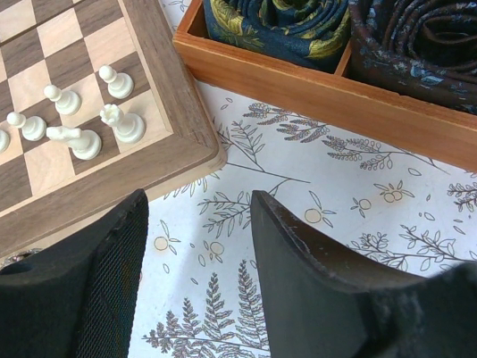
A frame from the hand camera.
the board seen at (60, 18) side relative to gripper (left/right): left
L/R of the cloth seen at (462, 3) w.r.t. gripper: right
